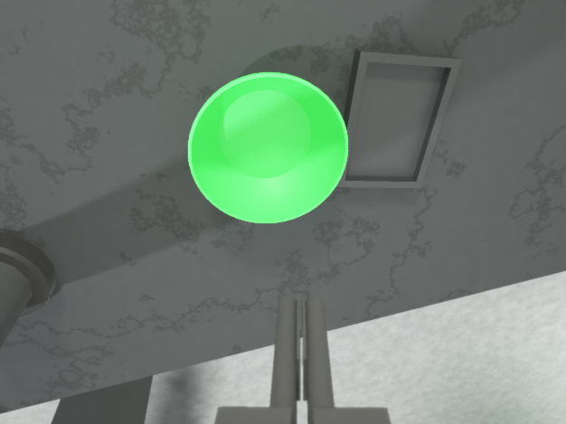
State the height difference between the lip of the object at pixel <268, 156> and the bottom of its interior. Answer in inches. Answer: 1.5
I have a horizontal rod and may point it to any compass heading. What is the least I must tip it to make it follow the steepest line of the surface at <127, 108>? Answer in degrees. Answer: 0
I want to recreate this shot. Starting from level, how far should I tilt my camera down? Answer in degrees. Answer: 57
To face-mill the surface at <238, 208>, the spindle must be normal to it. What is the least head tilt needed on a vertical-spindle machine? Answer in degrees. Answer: 77
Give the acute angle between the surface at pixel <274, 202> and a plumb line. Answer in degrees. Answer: 25
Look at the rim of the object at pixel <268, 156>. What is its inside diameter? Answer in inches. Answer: 4.3
